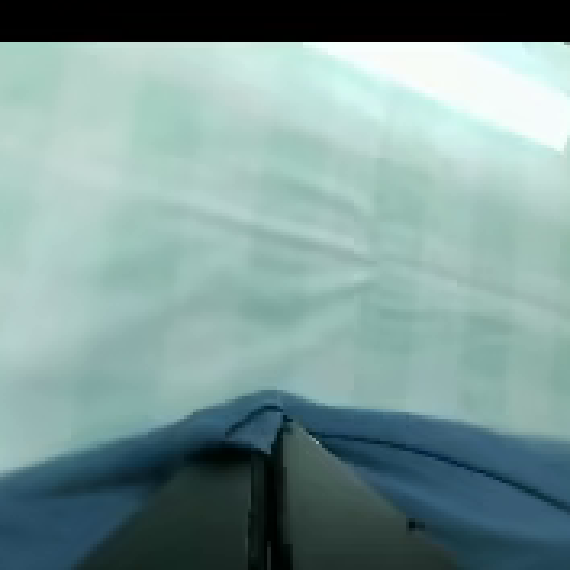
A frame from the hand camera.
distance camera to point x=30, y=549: 34.8 cm
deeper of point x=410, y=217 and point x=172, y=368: point x=410, y=217
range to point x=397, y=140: 49.2 cm
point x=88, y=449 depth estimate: 37.5 cm
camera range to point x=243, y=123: 44.2 cm
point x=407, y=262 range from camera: 48.1 cm
